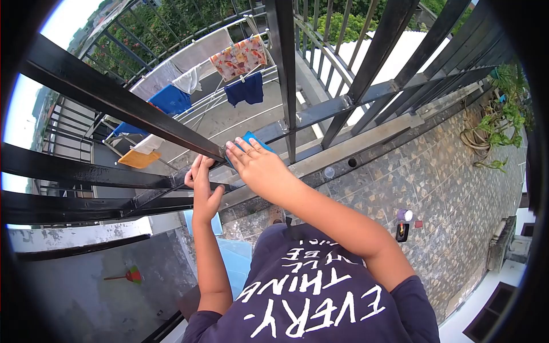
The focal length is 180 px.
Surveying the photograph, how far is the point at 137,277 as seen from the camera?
167.4 cm

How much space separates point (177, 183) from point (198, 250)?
171 millimetres

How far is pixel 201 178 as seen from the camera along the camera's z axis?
351 mm

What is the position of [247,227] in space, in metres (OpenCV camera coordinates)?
(-0.218, 0.492, 1.485)

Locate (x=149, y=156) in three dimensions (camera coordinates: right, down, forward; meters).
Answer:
(-1.311, -0.154, 1.551)

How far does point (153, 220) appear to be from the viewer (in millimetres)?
1180

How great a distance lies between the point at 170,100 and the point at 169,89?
152 millimetres

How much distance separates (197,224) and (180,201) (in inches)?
12.94

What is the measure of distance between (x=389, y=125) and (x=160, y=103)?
1790 mm

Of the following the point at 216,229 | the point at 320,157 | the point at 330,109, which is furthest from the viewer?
the point at 216,229

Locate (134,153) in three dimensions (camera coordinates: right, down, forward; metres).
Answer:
(-1.350, -0.176, 1.328)

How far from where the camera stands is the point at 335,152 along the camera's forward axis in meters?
0.930

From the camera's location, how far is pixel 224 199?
39.75 inches

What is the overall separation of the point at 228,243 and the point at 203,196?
1333 mm

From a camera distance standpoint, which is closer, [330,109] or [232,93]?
[330,109]

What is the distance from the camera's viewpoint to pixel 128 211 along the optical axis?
0.416 m

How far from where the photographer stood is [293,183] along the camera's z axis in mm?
290

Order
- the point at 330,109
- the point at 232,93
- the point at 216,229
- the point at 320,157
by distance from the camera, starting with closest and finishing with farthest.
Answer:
the point at 330,109, the point at 320,157, the point at 232,93, the point at 216,229

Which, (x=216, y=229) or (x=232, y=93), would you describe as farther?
(x=216, y=229)

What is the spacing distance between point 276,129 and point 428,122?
85.97 inches

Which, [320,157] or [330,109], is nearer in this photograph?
[330,109]

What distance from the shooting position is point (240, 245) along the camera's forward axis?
1461mm

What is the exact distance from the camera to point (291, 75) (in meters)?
2.493
